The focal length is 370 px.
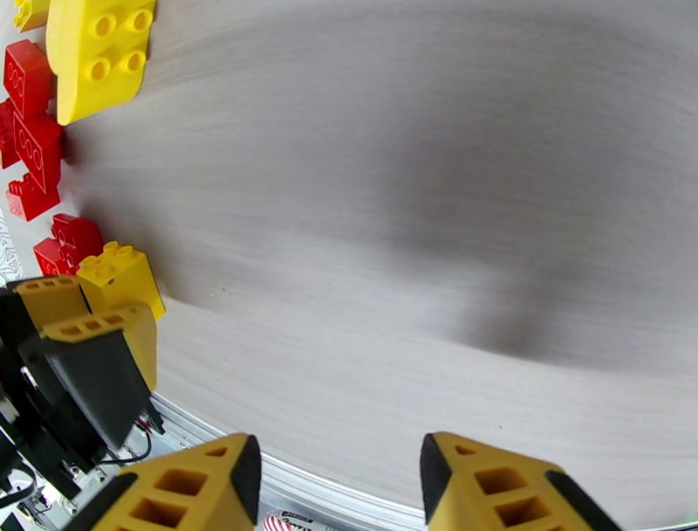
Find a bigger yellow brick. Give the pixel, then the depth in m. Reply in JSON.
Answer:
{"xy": [96, 53], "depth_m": 0.079}

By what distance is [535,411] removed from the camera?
11.0cm

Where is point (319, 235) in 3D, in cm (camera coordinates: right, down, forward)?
(-0.8, -1.0, 11.1)

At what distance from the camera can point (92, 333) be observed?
4.59 inches

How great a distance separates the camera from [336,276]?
0.382 feet

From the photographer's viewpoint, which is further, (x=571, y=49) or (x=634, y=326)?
(x=634, y=326)

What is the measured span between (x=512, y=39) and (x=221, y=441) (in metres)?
0.116

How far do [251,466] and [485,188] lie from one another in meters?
0.091

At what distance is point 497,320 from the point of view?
99mm

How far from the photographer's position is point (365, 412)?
0.149 metres

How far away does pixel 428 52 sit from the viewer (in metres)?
0.071

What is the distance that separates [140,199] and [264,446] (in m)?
0.170

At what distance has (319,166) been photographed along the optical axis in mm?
99

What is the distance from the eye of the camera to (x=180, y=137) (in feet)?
0.376

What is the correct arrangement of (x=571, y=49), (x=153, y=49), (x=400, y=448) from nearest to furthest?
(x=571, y=49) → (x=153, y=49) → (x=400, y=448)

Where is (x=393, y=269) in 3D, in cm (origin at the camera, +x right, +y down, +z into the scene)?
(1.3, 0.0, 10.6)

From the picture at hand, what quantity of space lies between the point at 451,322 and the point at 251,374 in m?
0.108

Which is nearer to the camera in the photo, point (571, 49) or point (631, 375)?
point (571, 49)
